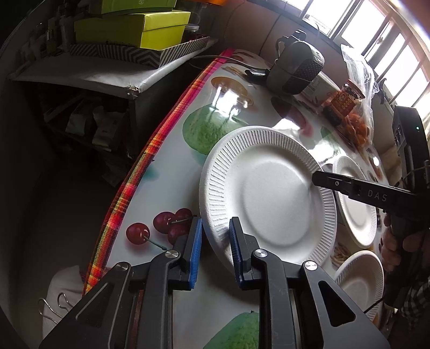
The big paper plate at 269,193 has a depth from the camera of 0.16 m.
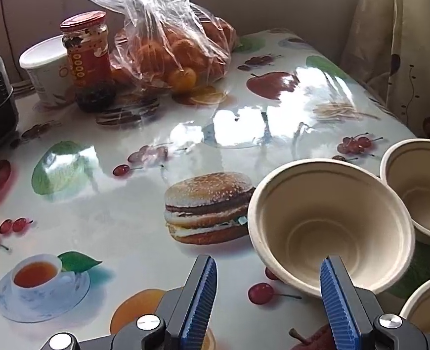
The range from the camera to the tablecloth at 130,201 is 0.29 m.
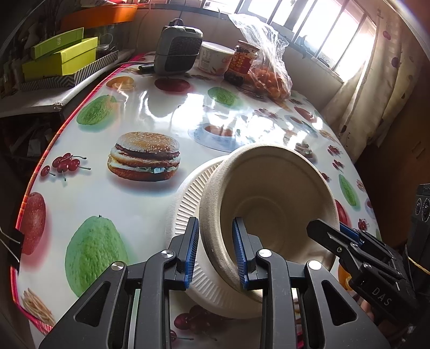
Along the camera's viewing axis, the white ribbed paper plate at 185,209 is 0.15 m out.
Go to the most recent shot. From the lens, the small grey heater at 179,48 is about 0.28 m away.
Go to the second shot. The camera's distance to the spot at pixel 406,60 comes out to 0.45 m.
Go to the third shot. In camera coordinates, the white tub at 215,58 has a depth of 0.38 m.
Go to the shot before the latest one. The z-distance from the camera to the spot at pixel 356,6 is 0.63 m.
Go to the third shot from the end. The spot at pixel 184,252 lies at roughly 0.08 m from the camera.
